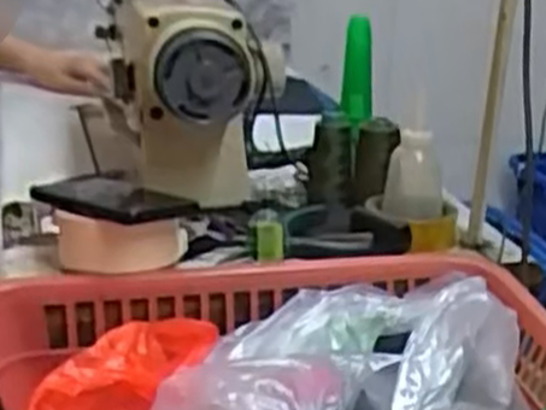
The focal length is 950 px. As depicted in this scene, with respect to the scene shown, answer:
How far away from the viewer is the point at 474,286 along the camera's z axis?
0.580 metres

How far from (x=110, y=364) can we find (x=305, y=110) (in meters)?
1.049

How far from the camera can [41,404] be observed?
0.570 metres

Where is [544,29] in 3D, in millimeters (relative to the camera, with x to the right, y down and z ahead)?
(260, -171, 906)

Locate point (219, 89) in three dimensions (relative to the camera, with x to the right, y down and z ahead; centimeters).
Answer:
(-4.6, -10.7, 94.4)

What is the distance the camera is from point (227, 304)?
901 mm

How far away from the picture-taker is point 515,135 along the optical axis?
1.068 meters

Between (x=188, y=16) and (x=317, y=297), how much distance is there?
0.336 metres

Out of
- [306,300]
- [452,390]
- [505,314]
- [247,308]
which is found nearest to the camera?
[452,390]

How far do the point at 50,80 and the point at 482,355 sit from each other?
3.646 ft

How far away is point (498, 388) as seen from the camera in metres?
0.645

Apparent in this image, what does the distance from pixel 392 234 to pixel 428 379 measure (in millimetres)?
418

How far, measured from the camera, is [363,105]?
46.65 inches

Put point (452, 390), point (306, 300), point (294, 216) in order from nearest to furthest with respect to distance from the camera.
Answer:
1. point (452, 390)
2. point (306, 300)
3. point (294, 216)

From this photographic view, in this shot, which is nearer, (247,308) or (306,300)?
(306,300)

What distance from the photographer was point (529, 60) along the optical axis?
0.926 metres

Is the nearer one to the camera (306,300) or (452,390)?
(452,390)

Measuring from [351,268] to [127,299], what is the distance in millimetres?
210

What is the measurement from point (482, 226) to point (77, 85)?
2.612 ft

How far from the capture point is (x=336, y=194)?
1086 millimetres

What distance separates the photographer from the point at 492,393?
25.59 inches

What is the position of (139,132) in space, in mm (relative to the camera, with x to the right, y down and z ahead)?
(-135, -75, 1070)

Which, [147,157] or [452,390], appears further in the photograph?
[147,157]
